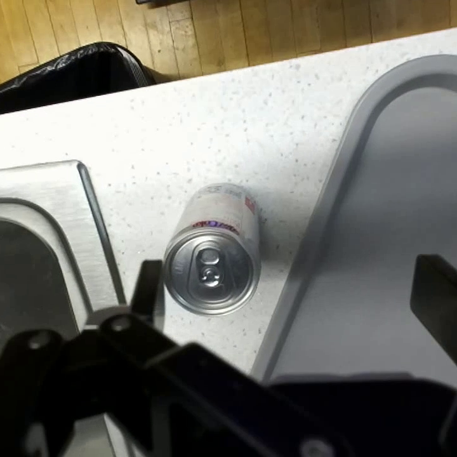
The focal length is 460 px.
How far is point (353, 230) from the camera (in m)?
0.349
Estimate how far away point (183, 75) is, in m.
1.167
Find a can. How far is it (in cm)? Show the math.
Position in the image: (212, 249)
Endpoints: (166, 249), (258, 249)
Span in pixels = 258 − 166 = 92 px
Physical span ≈ 5.2 cm
Depth = focal length × physical span ÷ span in pixels = 460 × 5.2 ÷ 92 = 26.0 cm
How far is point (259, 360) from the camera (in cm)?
37.8
